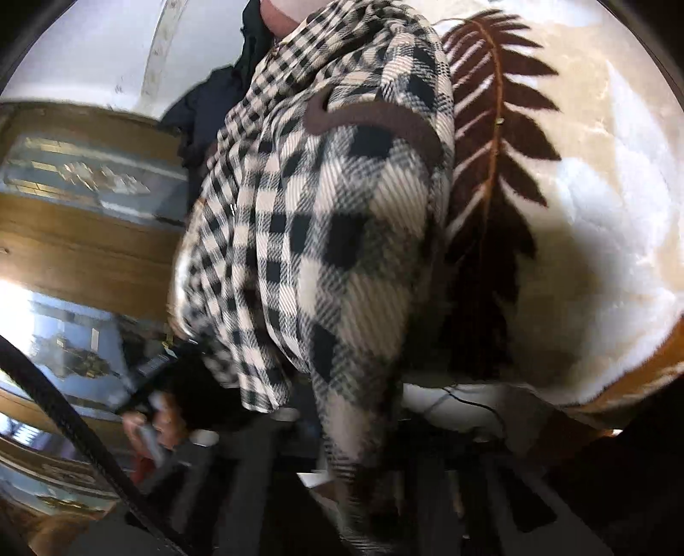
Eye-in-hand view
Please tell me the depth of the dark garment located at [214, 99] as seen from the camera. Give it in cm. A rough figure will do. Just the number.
50

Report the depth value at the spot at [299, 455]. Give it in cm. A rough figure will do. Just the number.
7

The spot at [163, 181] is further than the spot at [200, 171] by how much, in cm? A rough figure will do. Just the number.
26

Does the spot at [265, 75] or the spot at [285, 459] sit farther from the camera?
spot at [265, 75]

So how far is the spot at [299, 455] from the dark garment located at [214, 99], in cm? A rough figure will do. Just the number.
78

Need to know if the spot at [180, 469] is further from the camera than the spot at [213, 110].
no

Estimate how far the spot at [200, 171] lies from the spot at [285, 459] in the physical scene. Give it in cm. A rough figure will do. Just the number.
94

